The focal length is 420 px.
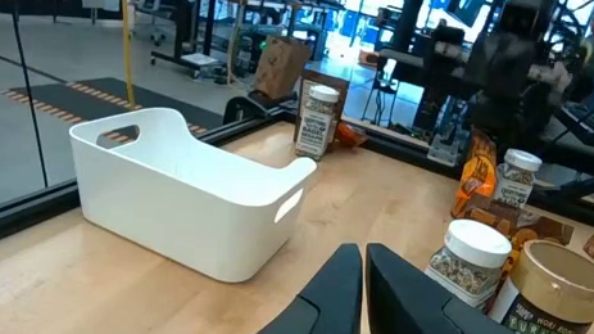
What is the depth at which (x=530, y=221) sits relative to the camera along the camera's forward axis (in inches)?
11.76

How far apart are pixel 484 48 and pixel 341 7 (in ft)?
11.90

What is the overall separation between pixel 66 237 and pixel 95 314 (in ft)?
0.33

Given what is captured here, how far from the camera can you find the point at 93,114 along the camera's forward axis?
2787 millimetres

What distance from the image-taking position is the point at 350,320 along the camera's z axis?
65 mm

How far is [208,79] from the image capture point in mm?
4101

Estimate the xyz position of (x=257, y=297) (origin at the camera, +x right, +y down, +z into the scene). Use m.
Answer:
(-0.032, 0.106, 0.334)

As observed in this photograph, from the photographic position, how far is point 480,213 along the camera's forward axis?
309 millimetres

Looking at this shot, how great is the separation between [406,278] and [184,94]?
141.75 inches

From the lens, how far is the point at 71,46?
13.894 ft

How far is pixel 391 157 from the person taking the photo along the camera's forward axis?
74.2cm

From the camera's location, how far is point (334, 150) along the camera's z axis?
70.4cm

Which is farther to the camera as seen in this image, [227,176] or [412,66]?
[412,66]

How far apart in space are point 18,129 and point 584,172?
2.72m

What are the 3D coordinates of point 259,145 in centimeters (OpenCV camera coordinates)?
(-5.7, -3.2, 65.7)

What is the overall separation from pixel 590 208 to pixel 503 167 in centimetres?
27.0

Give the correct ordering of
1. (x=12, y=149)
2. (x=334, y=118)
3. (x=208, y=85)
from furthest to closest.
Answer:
(x=208, y=85)
(x=12, y=149)
(x=334, y=118)

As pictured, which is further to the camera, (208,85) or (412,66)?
(208,85)

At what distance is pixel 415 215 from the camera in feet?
1.77

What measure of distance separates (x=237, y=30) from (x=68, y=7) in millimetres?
2275

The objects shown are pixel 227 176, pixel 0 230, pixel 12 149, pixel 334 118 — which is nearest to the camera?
pixel 0 230

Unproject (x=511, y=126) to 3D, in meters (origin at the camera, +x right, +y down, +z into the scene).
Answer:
(0.341, -0.064, 0.644)

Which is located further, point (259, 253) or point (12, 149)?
point (12, 149)
